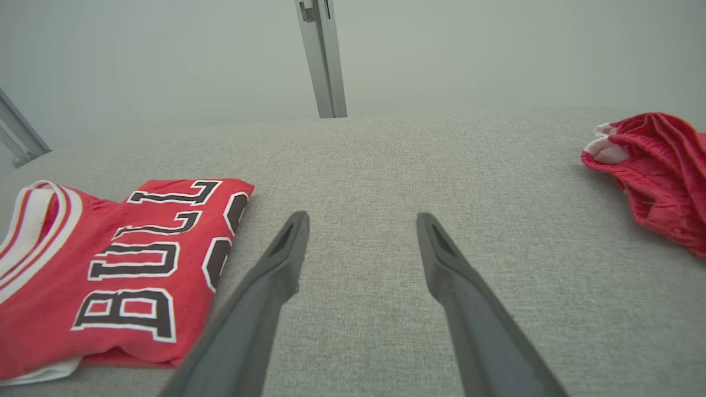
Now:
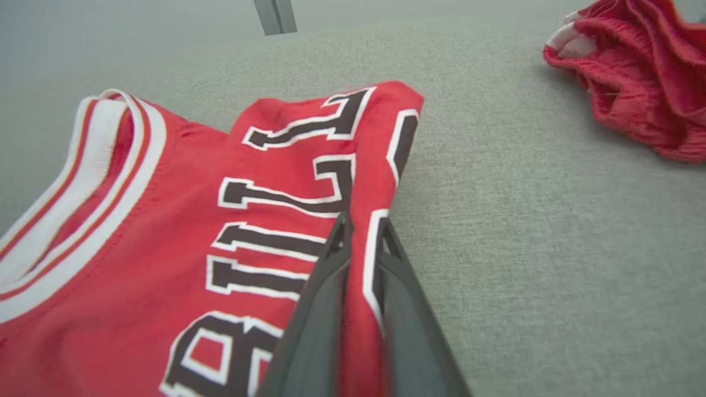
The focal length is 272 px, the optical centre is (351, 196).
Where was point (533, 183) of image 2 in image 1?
[584, 276]
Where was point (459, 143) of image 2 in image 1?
[513, 234]
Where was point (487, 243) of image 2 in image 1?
[549, 330]
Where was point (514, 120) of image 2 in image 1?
[560, 216]
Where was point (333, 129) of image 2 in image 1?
moved
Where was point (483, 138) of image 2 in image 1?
[535, 230]
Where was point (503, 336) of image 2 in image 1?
out of view
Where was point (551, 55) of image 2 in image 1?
[588, 159]
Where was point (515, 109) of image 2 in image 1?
[560, 205]
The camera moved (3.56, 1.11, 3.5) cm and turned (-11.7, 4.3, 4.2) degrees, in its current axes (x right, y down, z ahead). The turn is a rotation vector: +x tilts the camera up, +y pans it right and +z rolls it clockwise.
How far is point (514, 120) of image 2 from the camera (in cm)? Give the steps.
Match in image 1: (560, 216)
Lens distortion: small
With the camera's turn undone = (560, 216) rotated by (11.7, -4.3, -4.2) degrees = (530, 147)
Shift in y = 147 - 120 = 27 px
Pixels from centre = 147 - 196 = -49 px
Depth = (focal length * move down - pixels from centre * move ahead) / shift = (272 * 1.11 - (-49) * 3.5) / 27 = (301.92 - (-171.5)) / 27 = 473.42 / 27 = 17.5 cm
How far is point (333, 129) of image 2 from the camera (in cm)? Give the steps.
Match in image 1: it moved, so can't triangulate
Depth ~ 10.6 cm
